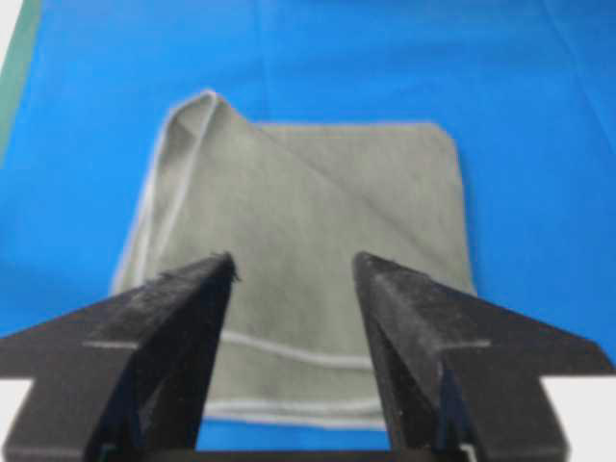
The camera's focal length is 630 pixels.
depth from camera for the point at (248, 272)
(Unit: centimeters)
Roughly 44.1cm.
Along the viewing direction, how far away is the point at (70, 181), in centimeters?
Roughly 48.7cm.
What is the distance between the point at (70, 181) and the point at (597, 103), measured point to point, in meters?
Roughly 0.437m.
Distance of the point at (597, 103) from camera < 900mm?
Yes.
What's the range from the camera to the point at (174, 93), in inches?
Roughly 21.3in.
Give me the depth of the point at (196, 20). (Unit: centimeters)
Roughly 59.2cm.
